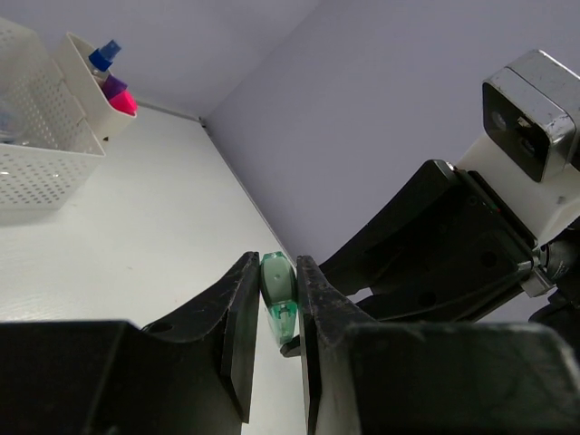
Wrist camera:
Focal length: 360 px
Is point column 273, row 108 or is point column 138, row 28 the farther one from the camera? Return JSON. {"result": "point column 273, row 108"}
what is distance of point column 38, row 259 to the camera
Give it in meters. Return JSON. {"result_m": 0.371}
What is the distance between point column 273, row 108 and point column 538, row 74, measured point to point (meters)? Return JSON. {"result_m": 0.808}
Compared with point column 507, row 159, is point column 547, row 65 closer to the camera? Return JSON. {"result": true}
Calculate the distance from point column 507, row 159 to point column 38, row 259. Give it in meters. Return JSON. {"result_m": 0.428}
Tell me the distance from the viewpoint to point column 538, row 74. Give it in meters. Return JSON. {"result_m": 0.135}
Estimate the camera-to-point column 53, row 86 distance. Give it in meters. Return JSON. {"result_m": 0.416}
